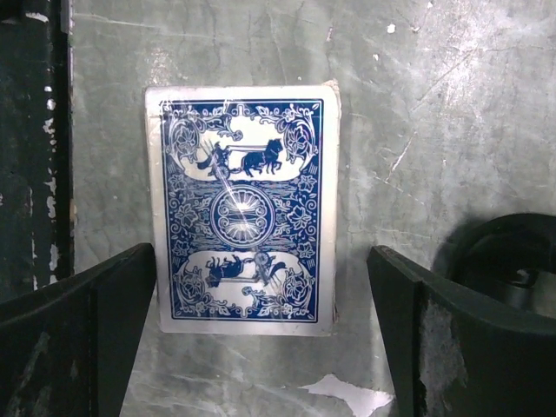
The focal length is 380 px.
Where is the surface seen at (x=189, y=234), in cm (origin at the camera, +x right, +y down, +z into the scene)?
(-3.2, 0.9, 13.8)

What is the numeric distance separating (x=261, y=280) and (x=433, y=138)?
84mm

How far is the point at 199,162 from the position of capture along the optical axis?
13.2 centimetres

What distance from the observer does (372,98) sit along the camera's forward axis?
140mm

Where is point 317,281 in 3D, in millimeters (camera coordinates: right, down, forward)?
(15, 27, 140)

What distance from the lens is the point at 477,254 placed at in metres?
0.136

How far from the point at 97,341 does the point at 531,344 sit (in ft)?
0.324

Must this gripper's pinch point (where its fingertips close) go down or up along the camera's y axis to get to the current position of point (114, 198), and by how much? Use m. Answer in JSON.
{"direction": "up", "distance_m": 0.022}

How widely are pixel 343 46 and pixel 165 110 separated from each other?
68 millimetres

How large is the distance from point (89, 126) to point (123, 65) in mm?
27

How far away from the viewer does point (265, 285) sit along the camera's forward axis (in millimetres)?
141

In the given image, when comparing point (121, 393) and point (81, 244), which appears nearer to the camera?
point (121, 393)

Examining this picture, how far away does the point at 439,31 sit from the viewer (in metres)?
0.135

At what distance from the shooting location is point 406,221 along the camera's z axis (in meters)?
0.149

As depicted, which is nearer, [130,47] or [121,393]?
[121,393]

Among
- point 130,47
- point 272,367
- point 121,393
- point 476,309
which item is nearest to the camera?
point 476,309

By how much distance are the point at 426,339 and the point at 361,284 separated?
0.211ft

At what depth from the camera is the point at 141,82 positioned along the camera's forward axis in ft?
0.466

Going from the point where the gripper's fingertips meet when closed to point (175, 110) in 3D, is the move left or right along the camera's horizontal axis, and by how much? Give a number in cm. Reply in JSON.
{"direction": "left", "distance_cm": 2.9}

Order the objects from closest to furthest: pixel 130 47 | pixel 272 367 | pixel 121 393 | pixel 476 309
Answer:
1. pixel 476 309
2. pixel 121 393
3. pixel 130 47
4. pixel 272 367

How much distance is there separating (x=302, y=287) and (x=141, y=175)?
0.077 meters

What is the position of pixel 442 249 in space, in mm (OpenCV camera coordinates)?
(66, 17, 151)

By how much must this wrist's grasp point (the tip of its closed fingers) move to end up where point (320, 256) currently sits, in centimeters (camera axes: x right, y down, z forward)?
(2.2, 0.0, -1.2)

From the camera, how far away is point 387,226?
0.150m

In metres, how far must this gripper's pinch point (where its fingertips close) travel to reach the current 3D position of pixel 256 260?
0.011

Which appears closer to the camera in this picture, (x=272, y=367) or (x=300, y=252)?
(x=300, y=252)

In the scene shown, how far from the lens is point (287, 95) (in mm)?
126
